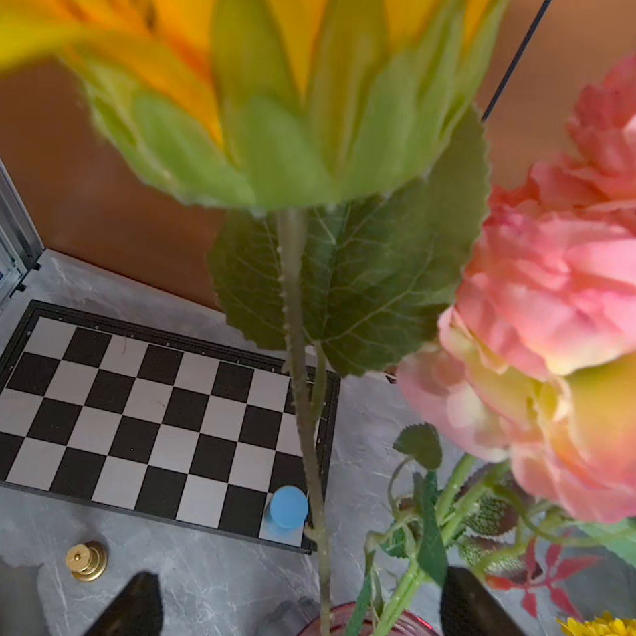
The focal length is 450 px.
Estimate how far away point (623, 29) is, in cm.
21.2
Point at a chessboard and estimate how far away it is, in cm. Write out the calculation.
Pixel: (128, 417)
Edges: (127, 511), (168, 332)
Apparent size = sqrt((168 - 127)**2 + (511 - 332)**2) = 184 px
Actual size ~ 15.8 cm
Depth = focal length * actual size / apparent size = 450 * 15.8 / 184 = 38.6 cm
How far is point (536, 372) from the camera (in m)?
0.085
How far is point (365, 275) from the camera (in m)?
0.101
